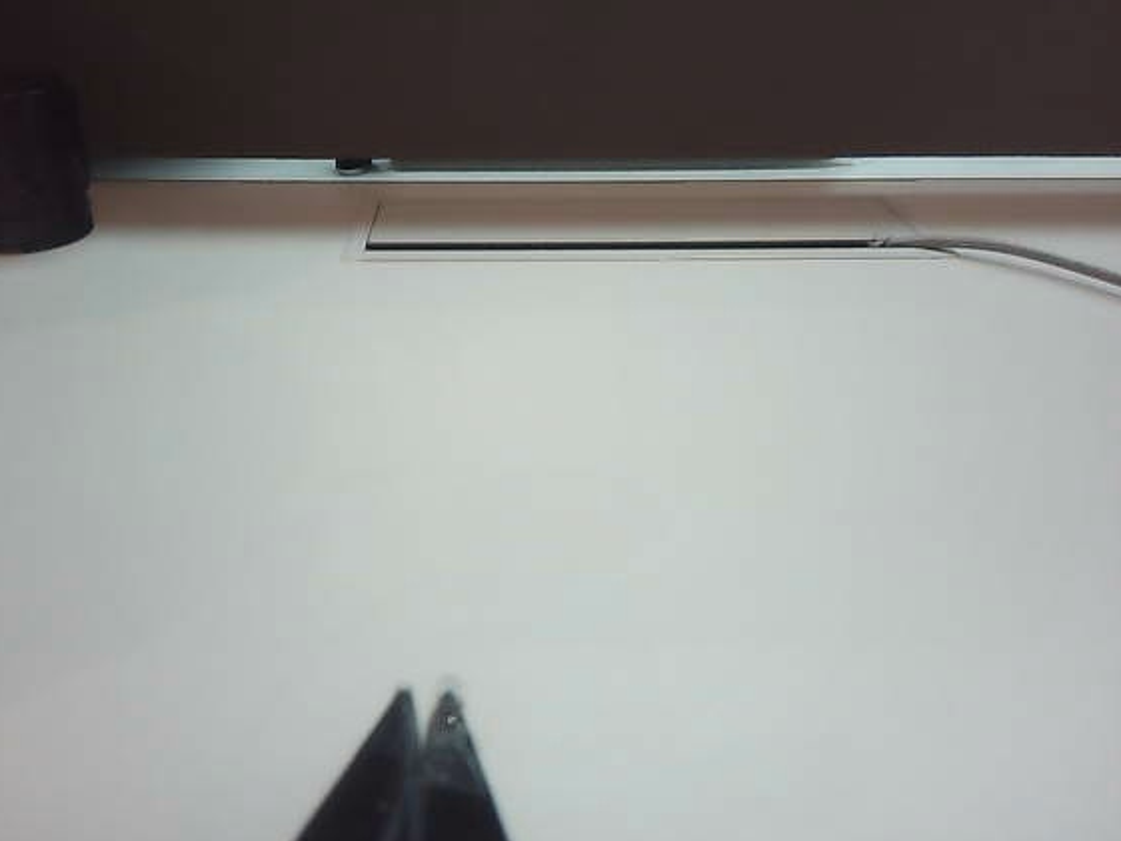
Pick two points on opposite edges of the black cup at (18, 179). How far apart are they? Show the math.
Actual span ≈ 10.6 cm
Edge pixels: (0, 76), (32, 251)
Span in the image = √((32 − 0)² + (251 − 76)²) = 178 px
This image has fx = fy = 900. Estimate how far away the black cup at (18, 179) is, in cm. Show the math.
Distance from the camera = focal length × actual span / span in the image = 900 × 10.6 / 178 = 53.6 cm
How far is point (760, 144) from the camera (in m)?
0.673
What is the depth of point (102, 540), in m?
0.331
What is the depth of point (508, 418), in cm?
41.8
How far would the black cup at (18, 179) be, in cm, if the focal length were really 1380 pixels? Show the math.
Distance from the camera = focal length × actual span / span in the image = 1380 × 10.6 / 178 = 82.2 cm
